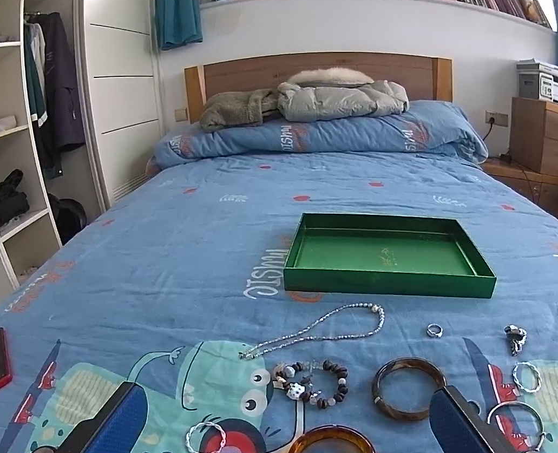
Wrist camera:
Out of the spot at pixel (37, 186) and the spot at pixel (18, 362), the one further from the camera is the spot at pixel (37, 186).
Depth-wise, the spot at pixel (198, 153) exceeds the spot at pixel (260, 228) by 0.82 m.
The distance from the camera to the spot at pixel (337, 35) is 1.71 m.
From where the picture was taken, the spot at pixel (414, 160) is about 1.28 m away.
Straight-line distance, the spot at pixel (37, 186) to the spot at pixel (317, 3): 1.74 m.
The z-distance from the camera to the spot at pixel (317, 3) is 1.66 m.
Straight-line distance, the spot at pixel (414, 160) to the spot at pixel (260, 228): 0.89 m.
